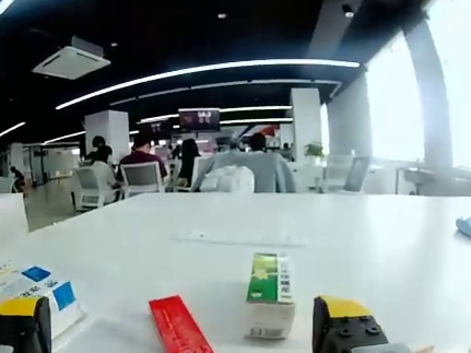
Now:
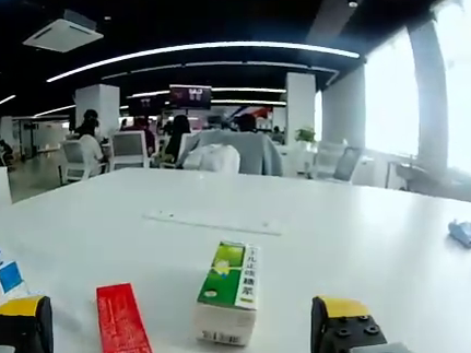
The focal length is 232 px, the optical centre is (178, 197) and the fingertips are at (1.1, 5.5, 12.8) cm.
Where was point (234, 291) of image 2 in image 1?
[275, 291]
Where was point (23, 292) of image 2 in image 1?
[74, 309]
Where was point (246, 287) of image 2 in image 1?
[284, 287]
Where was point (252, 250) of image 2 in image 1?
[283, 259]
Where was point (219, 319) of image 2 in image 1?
[265, 315]
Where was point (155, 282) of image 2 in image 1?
[200, 293]
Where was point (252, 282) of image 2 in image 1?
[288, 283]
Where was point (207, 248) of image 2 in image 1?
[239, 262]
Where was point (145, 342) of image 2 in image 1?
[204, 341]
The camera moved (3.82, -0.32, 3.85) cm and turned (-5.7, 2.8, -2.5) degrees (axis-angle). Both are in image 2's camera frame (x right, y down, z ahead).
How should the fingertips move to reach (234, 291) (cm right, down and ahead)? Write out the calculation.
Match in image 1: (275, 291)
Lens distortion: too large to triangulate
Estimated depth ≈ 18.6 cm
Right of the camera ≈ 4.9 cm
Down from the camera ≈ 8.2 cm
From the fingertips = (right, down, depth) − fingertips = (4.9, 8.2, 18.6) − (1.1, 5.5, 12.8) = (3.8, 2.7, 5.8) cm
Between the fingers? no
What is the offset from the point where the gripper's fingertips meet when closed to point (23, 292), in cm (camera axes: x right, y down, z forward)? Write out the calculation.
Match in image 1: (74, 309)
Lens distortion: too large to triangulate
Estimated depth ≈ 21.0 cm
Right of the camera ≈ -18.2 cm
Down from the camera ≈ 11.1 cm
From the fingertips = (right, down, depth) − fingertips = (-18.2, 11.1, 21.0) − (1.1, 5.5, 12.8) = (-19.3, 5.6, 8.2) cm
Between the fingers? no
